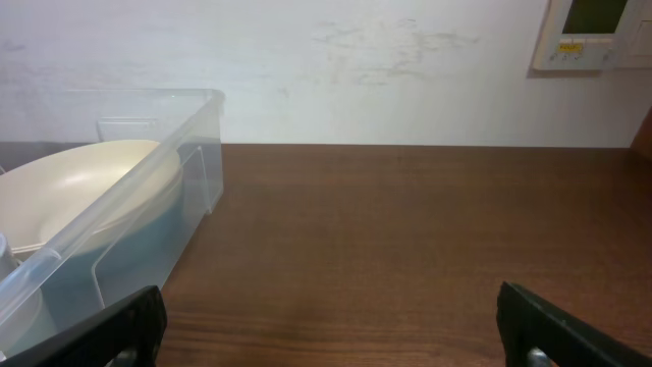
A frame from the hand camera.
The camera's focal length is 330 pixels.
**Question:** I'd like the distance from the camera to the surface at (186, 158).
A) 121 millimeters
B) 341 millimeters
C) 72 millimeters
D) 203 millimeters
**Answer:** B)

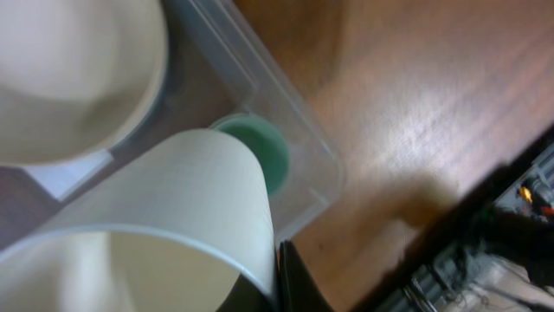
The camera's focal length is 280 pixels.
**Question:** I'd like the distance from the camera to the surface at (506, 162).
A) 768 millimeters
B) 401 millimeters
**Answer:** B)

